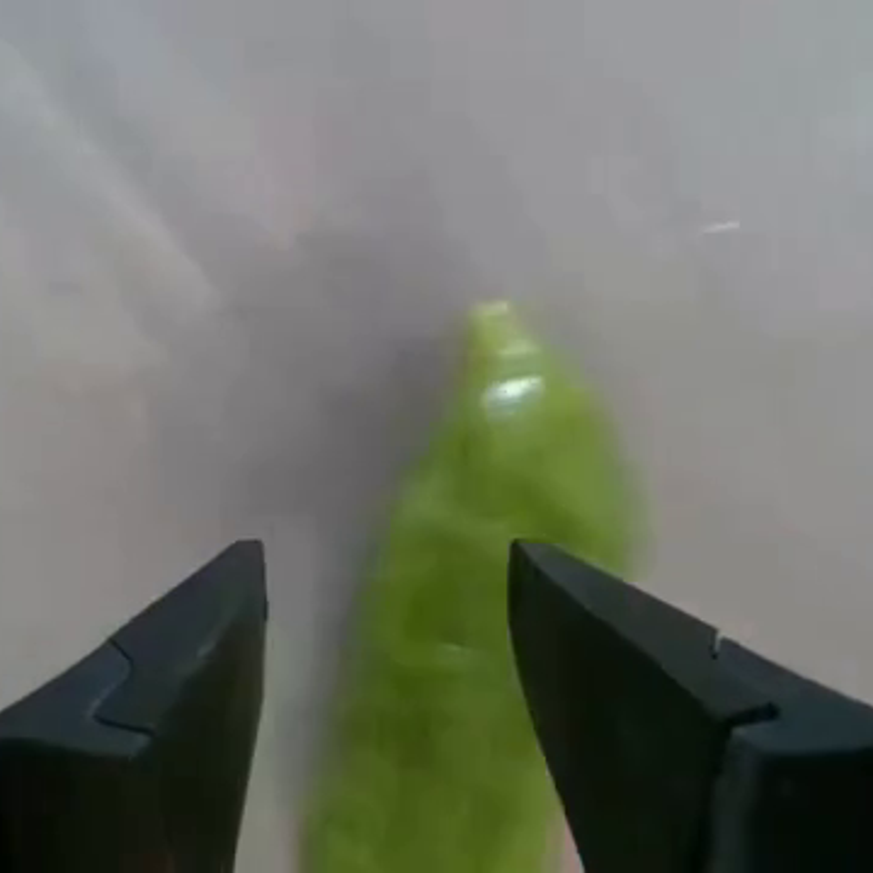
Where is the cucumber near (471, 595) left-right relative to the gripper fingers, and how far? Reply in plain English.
It's 0.8 inches to the right.

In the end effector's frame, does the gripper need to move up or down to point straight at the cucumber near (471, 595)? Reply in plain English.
Shift down.

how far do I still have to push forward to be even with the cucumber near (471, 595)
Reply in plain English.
That'd be 1.7 inches.

